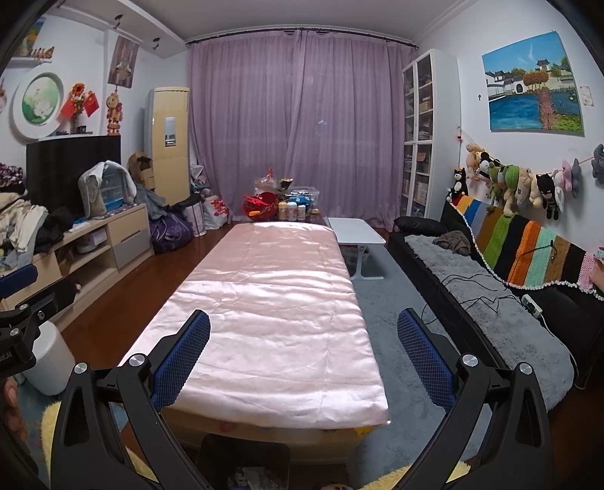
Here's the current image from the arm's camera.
In the real scene, the spot at pixel (x=238, y=134) and the spot at pixel (x=160, y=291) are separated by 6.3 ft, point to point.
From where the picture was taken, the spot at pixel (x=238, y=134) is about 7.8 ft away.
The range from the camera to the spot at pixel (x=160, y=291) is 4.3 ft.
From the lens, the spot at pixel (x=125, y=175) is about 4.6 ft away.
The photo places the spot at pixel (x=184, y=216) at a depth of 7.0 ft.
The straight-line distance between the spot at pixel (x=352, y=124) and the spot at pixel (x=475, y=252) is 6.0 ft.
Looking at the spot at pixel (x=352, y=124) and the spot at pixel (x=475, y=252), the one further back is the spot at pixel (x=352, y=124).
